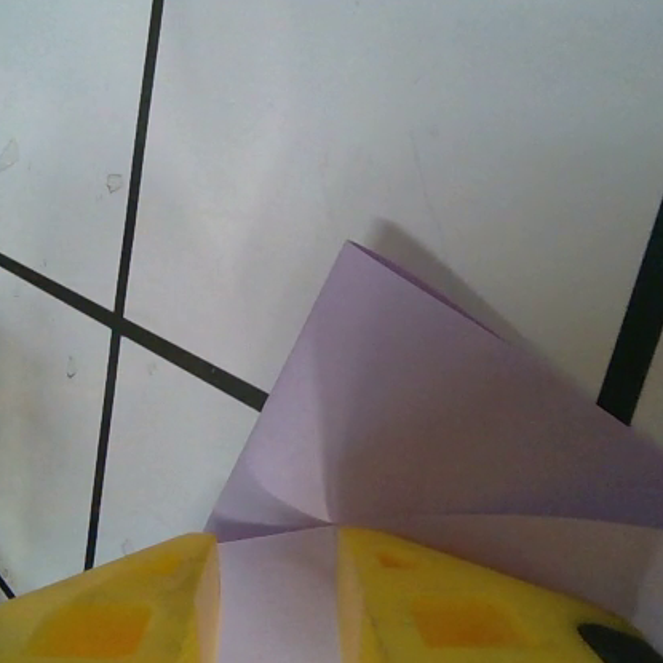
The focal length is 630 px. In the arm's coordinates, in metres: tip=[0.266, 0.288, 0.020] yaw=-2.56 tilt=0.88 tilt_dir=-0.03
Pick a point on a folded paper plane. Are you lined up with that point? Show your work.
Folded paper plane: pixel (454, 420)
Spot straight below the gripper: (317, 548)
Error right in the picture ≈ 0.023 m
Error up in the picture ≈ 0.022 m
Picture right, in the arm's axes = (cos(yaw), sin(yaw)) = (cos(-2.56), sin(-2.56)) = (-0.836, -0.549)
Picture up, in the arm's axes = (-sin(yaw), cos(yaw)) = (0.549, -0.836)
Move = error right * picture right + error up * picture up = 0.023 * (-0.836, -0.549) + 0.022 * (0.549, -0.836) = (-0.007, -0.031) m
Goal = tip + move = (0.266, 0.288) + (-0.007, -0.031) = (0.259, 0.257) m
Distance to move = sqrt((-0.007)^2 + (-0.031)^2) = 0.032 m
Lined up (within 0.02 m)? 0.032 >= 0.02, so no
